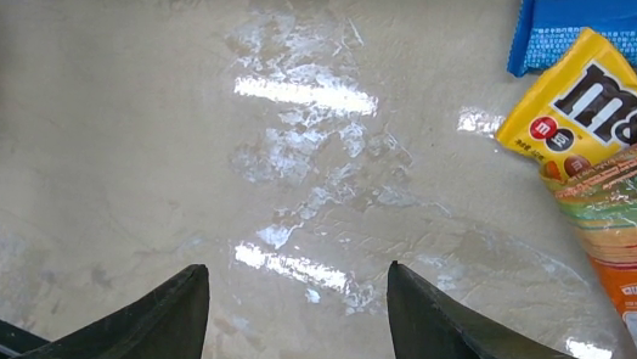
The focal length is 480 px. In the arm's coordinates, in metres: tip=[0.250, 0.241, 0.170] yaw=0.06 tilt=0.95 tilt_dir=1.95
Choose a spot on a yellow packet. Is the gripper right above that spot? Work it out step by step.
Yellow packet: pixel (588, 108)
Spot straight below the gripper: (400, 248)
Error right in the image ≈ 0.099 m
Error up in the image ≈ 0.072 m
Image right, in the arm's axes = (cos(yaw), sin(yaw)) = (cos(0.06), sin(0.06)) = (0.998, 0.060)
Image up, in the arm's axes = (-sin(yaw), cos(yaw)) = (-0.060, 0.998)
Move = error right × image right + error up × image up = 0.099 × (0.998, 0.060) + 0.072 × (-0.060, 0.998) = (0.094, 0.078) m
Goal = tip + move = (0.250, 0.241) + (0.094, 0.078) = (0.344, 0.319) m
Distance to move = √(0.094² + 0.078²) = 0.122 m
Lined up (within 0.02 m)? 0.122 ≥ 0.02, so no
